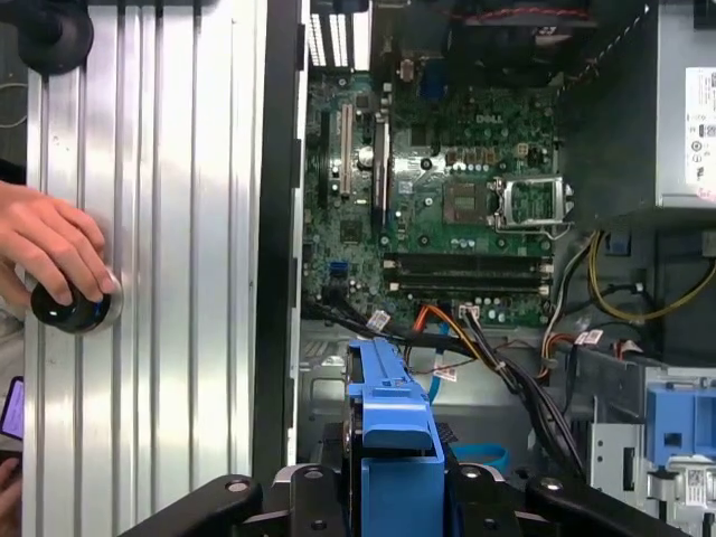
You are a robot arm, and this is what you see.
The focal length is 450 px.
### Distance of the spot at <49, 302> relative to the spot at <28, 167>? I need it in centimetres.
Best guess: 16.5 cm.

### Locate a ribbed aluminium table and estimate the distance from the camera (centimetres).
<180, 225>, 45.4 cm

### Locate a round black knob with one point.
<74, 307>

